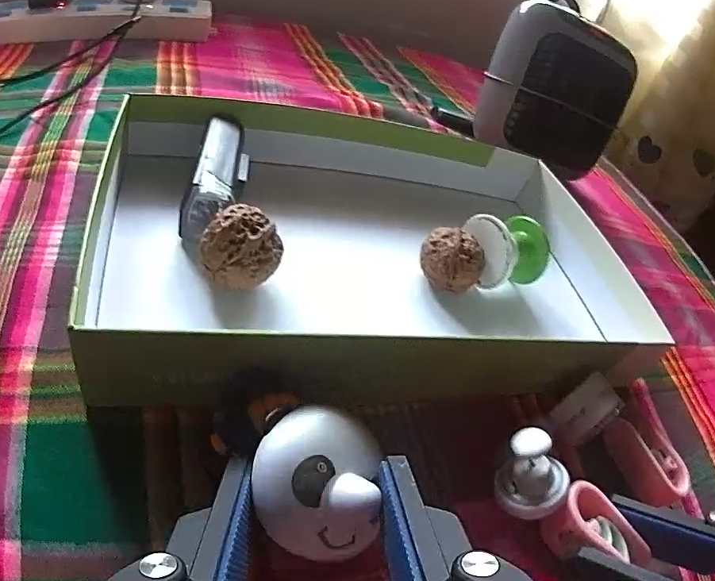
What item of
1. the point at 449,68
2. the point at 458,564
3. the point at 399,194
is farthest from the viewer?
the point at 449,68

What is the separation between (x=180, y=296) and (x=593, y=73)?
0.322 metres

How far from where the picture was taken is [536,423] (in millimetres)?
179

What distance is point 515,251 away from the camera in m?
0.209

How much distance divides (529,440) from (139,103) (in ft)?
0.697

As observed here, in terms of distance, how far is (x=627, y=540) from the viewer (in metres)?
0.137

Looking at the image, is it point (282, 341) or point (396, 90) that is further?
point (396, 90)

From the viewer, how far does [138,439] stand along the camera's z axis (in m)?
0.125

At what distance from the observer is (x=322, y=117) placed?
0.234 metres

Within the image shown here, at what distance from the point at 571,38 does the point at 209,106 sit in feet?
0.829

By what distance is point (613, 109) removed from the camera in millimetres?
327

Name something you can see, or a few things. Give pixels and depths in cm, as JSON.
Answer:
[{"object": "power strip", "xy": [103, 18], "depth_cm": 32.6}, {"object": "green-sided box", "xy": [349, 369], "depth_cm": 14.0}, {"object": "small heater", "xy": [555, 86], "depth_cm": 31.5}, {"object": "white panda-faced egg toy", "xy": [321, 490], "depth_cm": 10.6}, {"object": "green-and-white spool", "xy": [508, 248], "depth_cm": 20.6}]

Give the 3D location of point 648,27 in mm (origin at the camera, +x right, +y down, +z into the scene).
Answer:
(474, -437, 606)

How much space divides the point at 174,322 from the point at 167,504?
0.207ft

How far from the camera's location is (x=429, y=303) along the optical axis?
8.11 inches

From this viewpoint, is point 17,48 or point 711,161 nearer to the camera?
point 17,48

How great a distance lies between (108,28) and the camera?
33.3 centimetres

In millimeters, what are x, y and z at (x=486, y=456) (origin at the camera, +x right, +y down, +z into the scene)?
(46, 57, 161)
